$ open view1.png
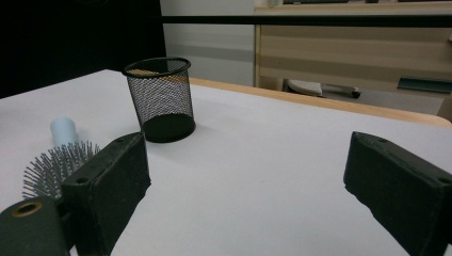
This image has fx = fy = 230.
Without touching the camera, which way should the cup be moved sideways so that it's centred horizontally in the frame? right
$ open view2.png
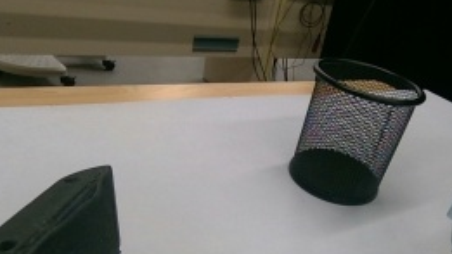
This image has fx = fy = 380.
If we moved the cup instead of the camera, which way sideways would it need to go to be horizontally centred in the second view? left
